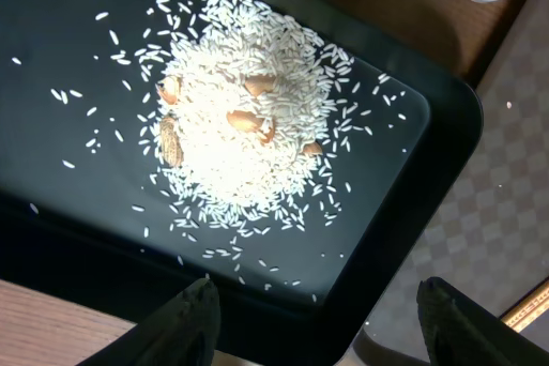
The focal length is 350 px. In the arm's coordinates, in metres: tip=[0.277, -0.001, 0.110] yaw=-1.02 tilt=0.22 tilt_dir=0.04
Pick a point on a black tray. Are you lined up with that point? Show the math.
Black tray: at (64, 252)
Spot straight below the gripper: (293, 180)
Offset right in the picture ≈ -0.130 m
Offset up in the picture ≈ -0.038 m
Picture right, in the arm's axes = (cos(yaw), sin(yaw)) = (cos(-1.02), sin(-1.02)) = (0.523, -0.852)
Picture up, in the arm's axes = (-sin(yaw), cos(yaw)) = (0.852, 0.523)
Move = offset right * picture right + offset up * picture up = -0.130 * (0.523, -0.852) + (-0.038) * (0.852, 0.523) = (-0.100, 0.091) m
New position = tip + move = (0.277, -0.001) + (-0.100, 0.091) = (0.177, 0.090) m
Length of the move = sqrt((-0.100)^2 + 0.091^2) = 0.135 m
Lined up (within 0.02 m)? 0.135 >= 0.02, so no
